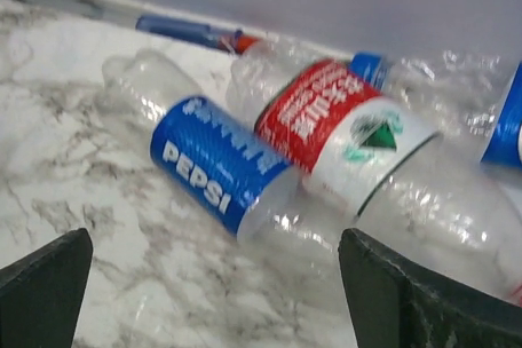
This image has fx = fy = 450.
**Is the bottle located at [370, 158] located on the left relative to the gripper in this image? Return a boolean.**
False

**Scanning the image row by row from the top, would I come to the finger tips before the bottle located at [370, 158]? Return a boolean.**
False

